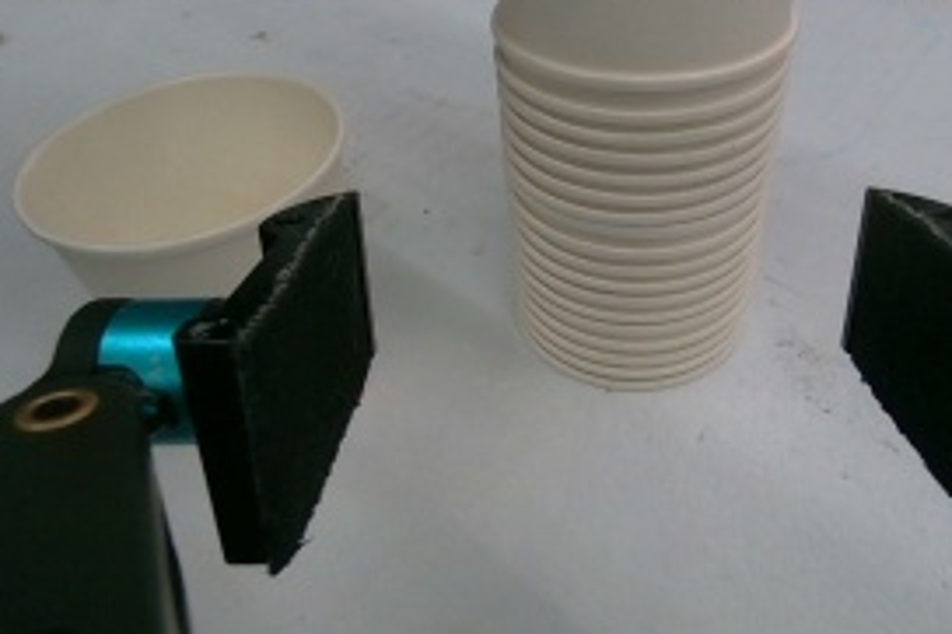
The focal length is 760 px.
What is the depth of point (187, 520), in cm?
19.1
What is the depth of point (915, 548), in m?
0.179
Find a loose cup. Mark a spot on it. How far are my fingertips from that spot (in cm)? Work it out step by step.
Where the fingertips would meet: pixel (609, 327), depth ≈ 11.2 cm
Loose cup: pixel (180, 194), depth ≈ 20.5 cm
Forward = object depth − fingertip depth = 20.5 − 11.2 = 9.3 cm
Right of the fingertips ≈ -10.9 cm
Down from the fingertips ≈ -3.0 cm
Straight-line distance = √(forward² + right² + down²) = √(9.3² + (-10.9)² + (-3.0)²) = 14.6 cm
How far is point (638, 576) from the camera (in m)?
0.176
